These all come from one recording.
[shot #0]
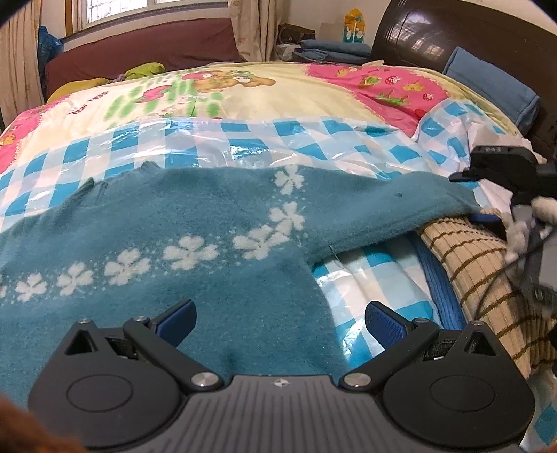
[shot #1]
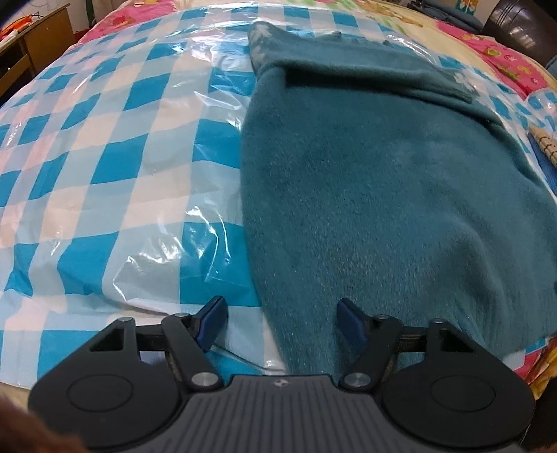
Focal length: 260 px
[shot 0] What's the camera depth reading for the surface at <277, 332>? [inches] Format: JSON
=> {"result_in": 8.2}
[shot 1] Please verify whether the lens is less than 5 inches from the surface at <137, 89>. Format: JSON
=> {"result": false}
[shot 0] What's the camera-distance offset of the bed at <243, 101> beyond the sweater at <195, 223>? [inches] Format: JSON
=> {"result_in": 12.7}
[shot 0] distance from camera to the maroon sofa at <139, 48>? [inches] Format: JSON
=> {"result_in": 51.2}
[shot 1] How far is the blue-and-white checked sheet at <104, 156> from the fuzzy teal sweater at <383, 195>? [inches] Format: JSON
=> {"result_in": 10.5}
